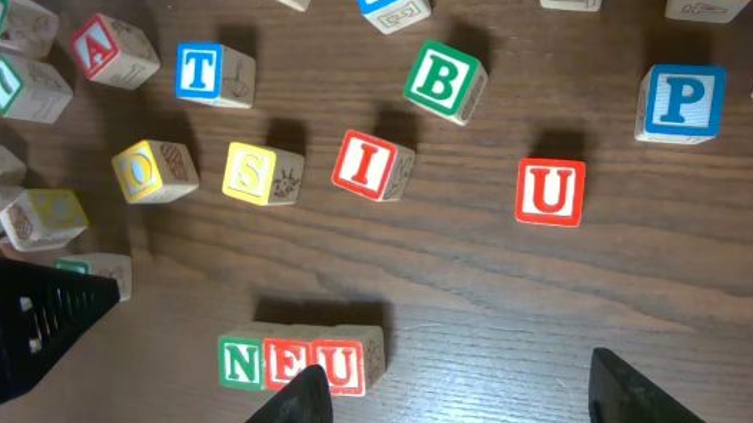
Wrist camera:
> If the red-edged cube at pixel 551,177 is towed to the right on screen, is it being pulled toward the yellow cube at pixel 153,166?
No.
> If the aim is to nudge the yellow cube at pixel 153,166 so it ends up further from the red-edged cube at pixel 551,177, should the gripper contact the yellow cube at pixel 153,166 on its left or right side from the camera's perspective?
Right.
